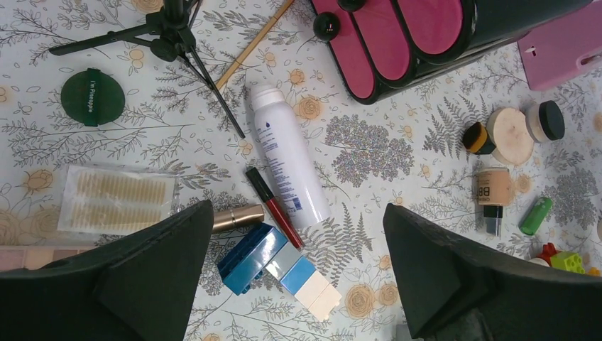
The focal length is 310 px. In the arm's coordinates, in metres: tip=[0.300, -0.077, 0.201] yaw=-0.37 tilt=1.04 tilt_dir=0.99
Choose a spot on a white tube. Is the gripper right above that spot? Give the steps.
White tube: pixel (277, 126)
Going straight down, the gripper lands at: (242, 212)
Error right in the picture ≈ 0.028 m
Error up in the picture ≈ 0.086 m
Picture right, in the arm's axes = (cos(yaw), sin(yaw)) = (cos(-0.37), sin(-0.37)) = (0.932, -0.362)
Picture up, in the arm's axes = (-sin(yaw), cos(yaw)) = (0.362, 0.932)
Move = error right × picture right + error up × picture up = 0.028 × (0.932, -0.362) + 0.086 × (0.362, 0.932) = (0.057, 0.070) m
Goal = tip + move = (0.300, -0.077) + (0.057, 0.070) = (0.357, -0.007) m
Distance to move = √(0.057² + 0.070²) = 0.090 m
Lined up (within 0.02 m)? 0.090 ≥ 0.02, so no
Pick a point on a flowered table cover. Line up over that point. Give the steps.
Flowered table cover: pixel (390, 155)
Going straight down, the gripper lands at: (242, 212)
Error right in the picture ≈ 0.190 m
Error up in the picture ≈ 0.074 m
Picture right, in the arm's axes = (cos(yaw), sin(yaw)) = (cos(-0.37), sin(-0.37)) = (0.932, -0.362)
Picture up, in the arm's axes = (-sin(yaw), cos(yaw)) = (0.362, 0.932)
Move = error right × picture right + error up × picture up = 0.190 × (0.932, -0.362) + 0.074 × (0.362, 0.932) = (0.204, 0.000) m
Goal = tip + move = (0.300, -0.077) + (0.204, 0.000) = (0.504, -0.077) m
Distance to move = √(0.204² + 0.000²) = 0.204 m
Lined up already (within 0.02 m)? 0.204 ≥ 0.02, so no
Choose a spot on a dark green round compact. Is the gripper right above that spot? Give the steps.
Dark green round compact: pixel (93, 97)
Going straight down, the gripper lands at: (242, 212)
Error right in the picture ≈ -0.141 m
Error up in the picture ≈ 0.104 m
Picture right, in the arm's axes = (cos(yaw), sin(yaw)) = (cos(-0.37), sin(-0.37)) = (0.932, -0.362)
Picture up, in the arm's axes = (-sin(yaw), cos(yaw)) = (0.362, 0.932)
Move = error right × picture right + error up × picture up = -0.141 × (0.932, -0.362) + 0.104 × (0.362, 0.932) = (-0.094, 0.148) m
Goal = tip + move = (0.300, -0.077) + (-0.094, 0.148) = (0.206, 0.071) m
Distance to move = √((-0.094)² + 0.148²) = 0.175 m
Lined up (within 0.02 m)? 0.175 ≥ 0.02, so no
